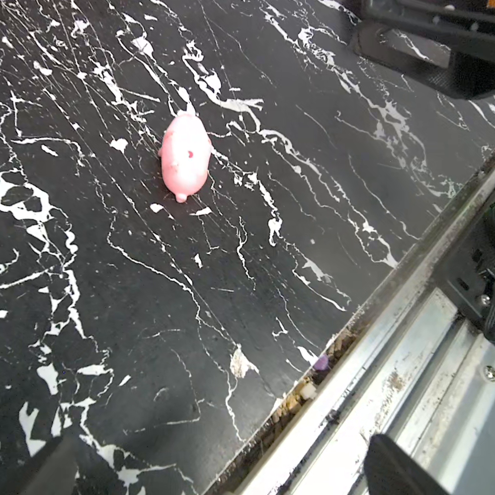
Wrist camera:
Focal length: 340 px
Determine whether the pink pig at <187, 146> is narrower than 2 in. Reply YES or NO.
YES
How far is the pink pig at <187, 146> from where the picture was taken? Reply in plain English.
From where the picture was taken, the pink pig at <187, 146> is about 20.8 cm away.
